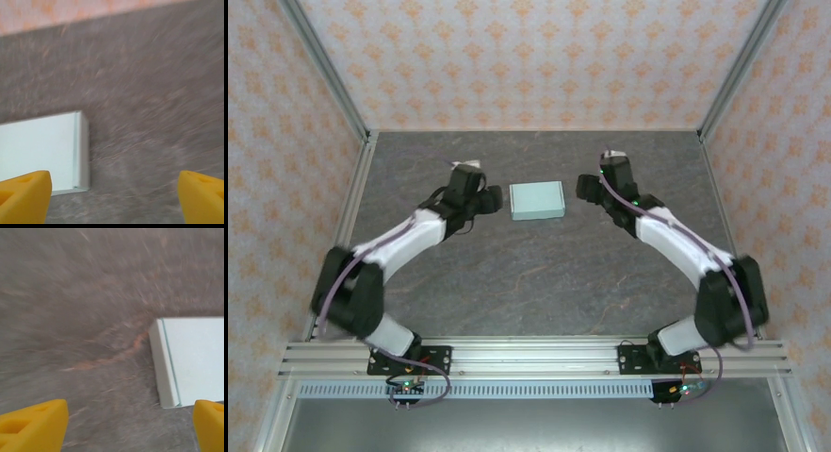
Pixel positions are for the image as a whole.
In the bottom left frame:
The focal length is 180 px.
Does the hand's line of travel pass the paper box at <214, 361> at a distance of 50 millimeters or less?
No.
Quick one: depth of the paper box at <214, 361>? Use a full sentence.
The camera is separated from the paper box at <214, 361> by 215 millimeters.
